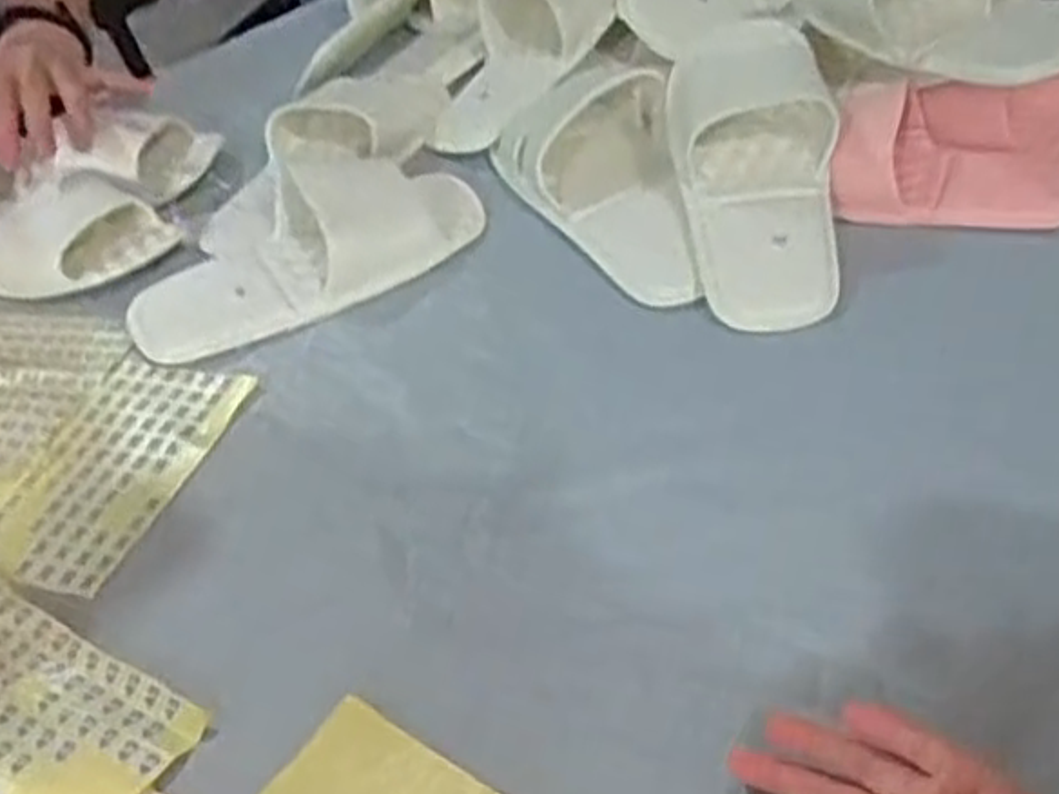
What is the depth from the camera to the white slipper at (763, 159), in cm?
73.2
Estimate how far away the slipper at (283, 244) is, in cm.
73.8
